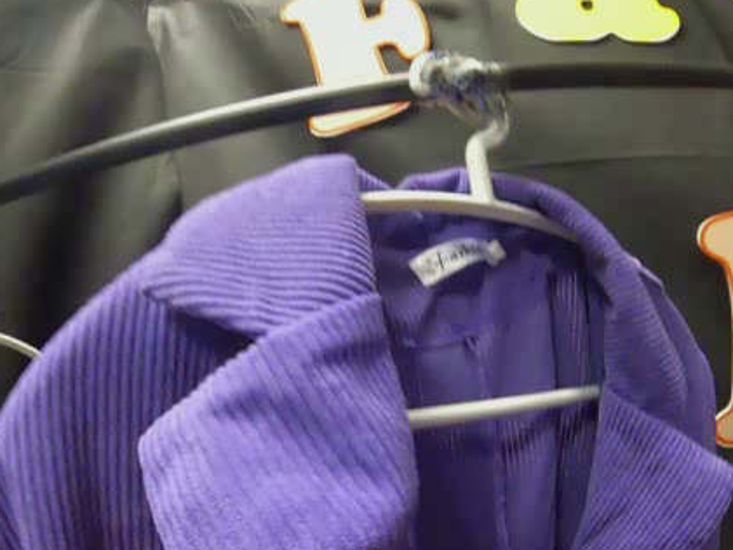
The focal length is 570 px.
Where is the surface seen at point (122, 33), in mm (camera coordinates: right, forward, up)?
(-403, 836, 505)

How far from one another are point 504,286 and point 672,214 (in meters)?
0.46

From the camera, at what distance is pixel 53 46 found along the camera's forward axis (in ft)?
2.21

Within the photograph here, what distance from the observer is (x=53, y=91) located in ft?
2.15

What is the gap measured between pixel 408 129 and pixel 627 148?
0.917 ft

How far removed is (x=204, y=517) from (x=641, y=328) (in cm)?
18.4

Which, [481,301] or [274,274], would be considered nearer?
[274,274]

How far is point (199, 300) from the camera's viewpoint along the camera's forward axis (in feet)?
0.48

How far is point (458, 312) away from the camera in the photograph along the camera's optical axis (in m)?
0.23

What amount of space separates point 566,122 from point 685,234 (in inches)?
8.09

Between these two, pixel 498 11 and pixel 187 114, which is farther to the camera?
pixel 187 114

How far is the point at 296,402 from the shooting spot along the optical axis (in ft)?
0.41

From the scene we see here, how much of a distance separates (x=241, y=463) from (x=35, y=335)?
562mm

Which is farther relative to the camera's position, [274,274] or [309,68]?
[309,68]

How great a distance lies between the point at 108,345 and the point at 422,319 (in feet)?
0.42

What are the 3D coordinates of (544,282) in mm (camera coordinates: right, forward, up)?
(79, 238, -2)

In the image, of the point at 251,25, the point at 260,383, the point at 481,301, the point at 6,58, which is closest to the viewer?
the point at 260,383

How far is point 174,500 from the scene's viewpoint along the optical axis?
0.11m

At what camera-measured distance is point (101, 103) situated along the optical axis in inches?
29.42

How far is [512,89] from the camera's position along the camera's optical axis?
24.9 centimetres

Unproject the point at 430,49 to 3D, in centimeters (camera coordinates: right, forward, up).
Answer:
(9.7, 72.1, 36.0)

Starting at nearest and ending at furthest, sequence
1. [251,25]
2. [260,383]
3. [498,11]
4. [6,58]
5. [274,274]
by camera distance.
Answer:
[260,383]
[274,274]
[6,58]
[498,11]
[251,25]

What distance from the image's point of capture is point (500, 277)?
24.0cm
